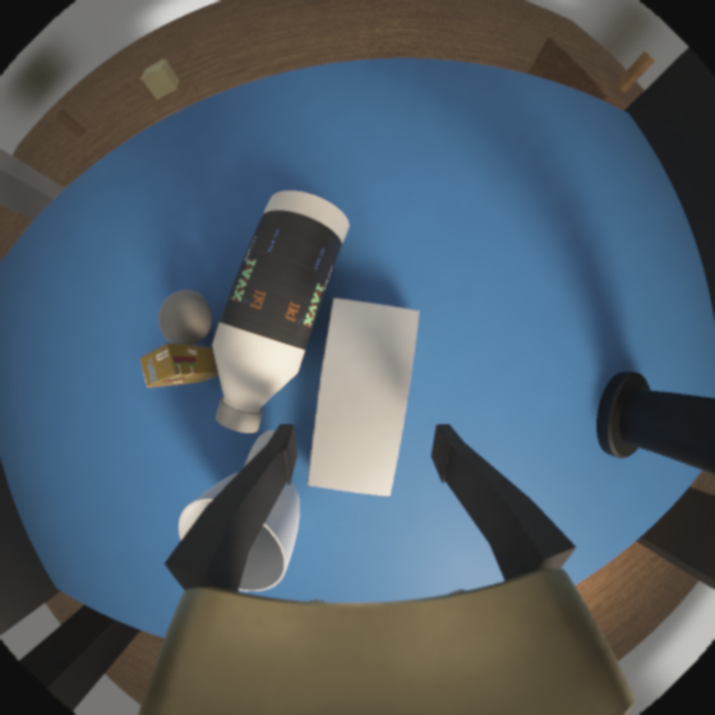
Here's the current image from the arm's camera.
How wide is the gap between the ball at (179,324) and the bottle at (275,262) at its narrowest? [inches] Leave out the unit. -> 0.7
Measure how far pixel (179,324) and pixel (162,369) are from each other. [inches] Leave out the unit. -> 1.8
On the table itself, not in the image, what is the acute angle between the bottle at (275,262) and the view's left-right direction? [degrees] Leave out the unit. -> 72
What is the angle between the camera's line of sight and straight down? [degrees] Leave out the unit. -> 1
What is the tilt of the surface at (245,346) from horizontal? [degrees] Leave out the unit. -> 6
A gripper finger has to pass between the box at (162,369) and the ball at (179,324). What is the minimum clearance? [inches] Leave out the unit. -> 0.3
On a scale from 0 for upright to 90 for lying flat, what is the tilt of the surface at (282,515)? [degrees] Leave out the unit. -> 2
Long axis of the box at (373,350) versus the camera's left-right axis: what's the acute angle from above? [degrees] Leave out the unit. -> 82
